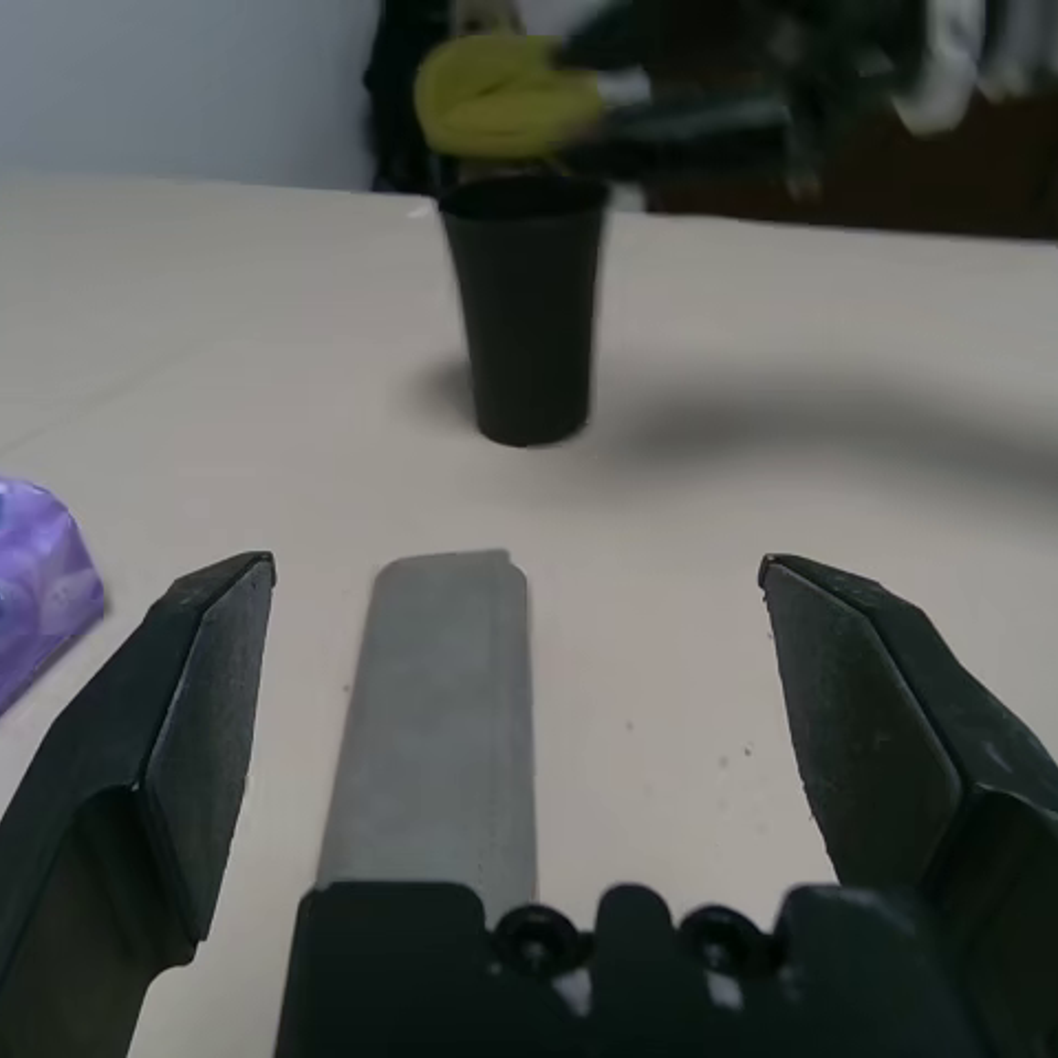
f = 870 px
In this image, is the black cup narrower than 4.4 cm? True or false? False.
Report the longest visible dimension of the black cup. 13.3 cm.
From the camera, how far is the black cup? 38.6 cm.
